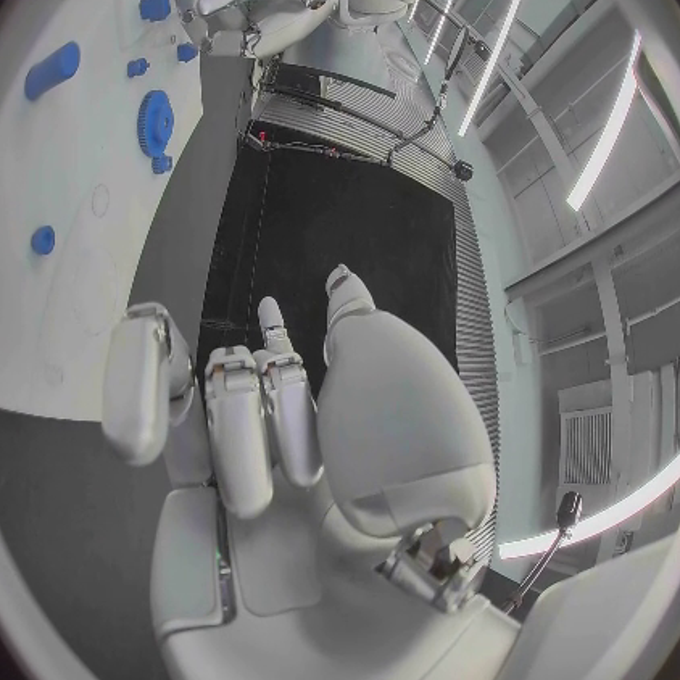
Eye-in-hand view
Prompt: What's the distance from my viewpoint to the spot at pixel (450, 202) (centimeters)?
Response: 127.3 cm

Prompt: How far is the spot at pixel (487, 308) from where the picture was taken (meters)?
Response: 1.441 m

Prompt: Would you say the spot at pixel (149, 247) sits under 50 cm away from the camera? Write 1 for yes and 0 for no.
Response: 1

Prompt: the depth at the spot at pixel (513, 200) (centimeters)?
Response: 213.7 cm

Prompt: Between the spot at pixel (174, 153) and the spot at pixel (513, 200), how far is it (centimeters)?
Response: 346.8 cm

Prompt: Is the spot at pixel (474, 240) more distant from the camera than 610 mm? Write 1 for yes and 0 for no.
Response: 1

